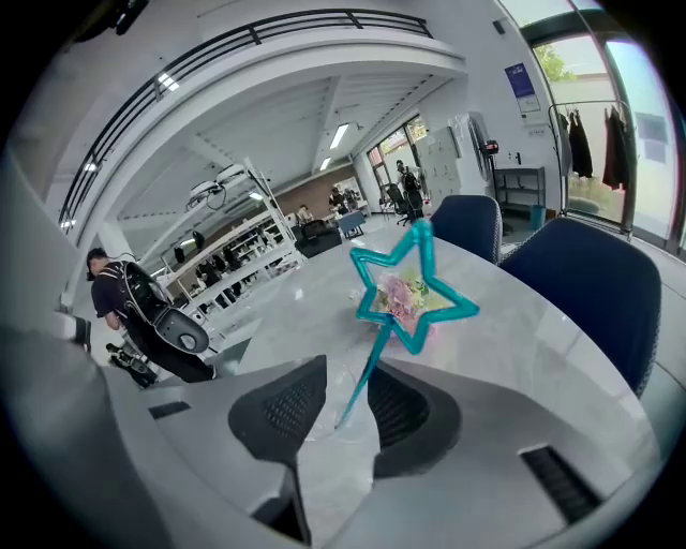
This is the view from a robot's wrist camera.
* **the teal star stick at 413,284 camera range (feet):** 0.8
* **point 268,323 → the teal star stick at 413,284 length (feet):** 1.6
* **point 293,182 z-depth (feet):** 15.8
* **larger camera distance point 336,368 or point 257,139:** point 257,139
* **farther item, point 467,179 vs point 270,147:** point 270,147
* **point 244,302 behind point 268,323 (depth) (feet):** 5.0
